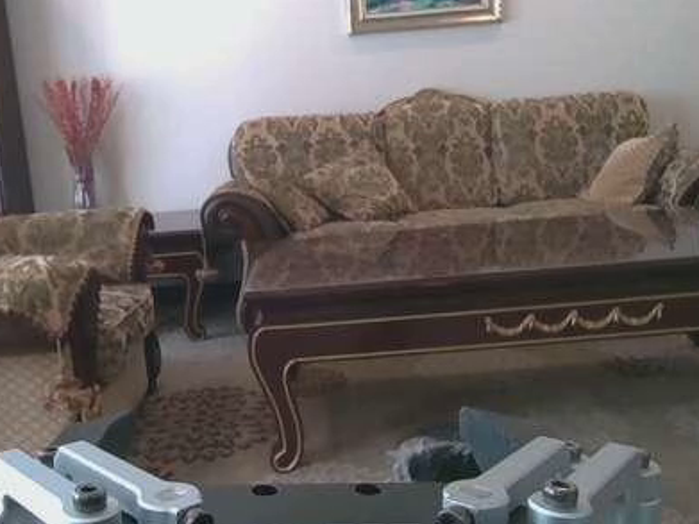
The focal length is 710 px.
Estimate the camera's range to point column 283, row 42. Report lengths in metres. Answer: 3.69 m.
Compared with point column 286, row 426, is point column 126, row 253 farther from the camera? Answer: Yes.
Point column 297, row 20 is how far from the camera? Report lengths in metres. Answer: 3.67 m.
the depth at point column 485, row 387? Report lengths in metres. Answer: 2.44 m.
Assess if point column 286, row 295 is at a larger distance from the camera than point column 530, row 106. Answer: No.
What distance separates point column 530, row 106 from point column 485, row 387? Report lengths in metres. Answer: 1.71 m.
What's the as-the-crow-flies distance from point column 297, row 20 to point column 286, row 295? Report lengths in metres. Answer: 2.33 m.
